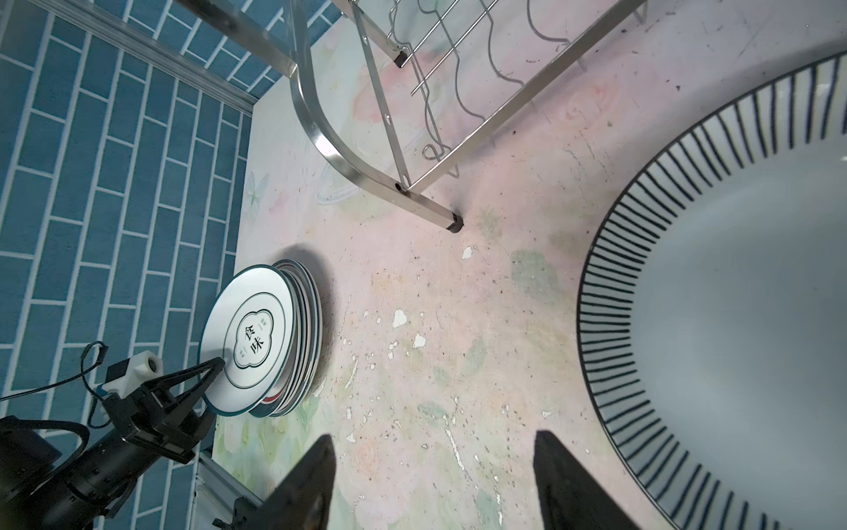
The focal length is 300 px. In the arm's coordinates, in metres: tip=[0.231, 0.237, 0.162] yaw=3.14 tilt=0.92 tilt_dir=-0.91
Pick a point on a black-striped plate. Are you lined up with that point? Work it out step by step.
Black-striped plate: at (733, 321)
Going straight down, the gripper lands at: (565, 390)
Error right in the image ≈ 0.090 m
Error up in the image ≈ 0.041 m
Image right, in the arm's axes = (cos(yaw), sin(yaw)) = (cos(3.14), sin(3.14)) = (-1.000, 0.002)
Image up, in the arm's axes = (-sin(yaw), cos(yaw)) = (-0.002, -1.000)
Move = error right * image right + error up * image up = 0.090 * (-1.000, 0.002) + 0.041 * (-0.002, -1.000) = (-0.090, -0.041) m
Target = tip + move = (0.231, 0.237) + (-0.090, -0.041) = (0.141, 0.196) m
Distance to move = sqrt((-0.090)^2 + (-0.041)^2) = 0.099 m
Lined up (within 0.02 m)? 0.099 >= 0.02, so no
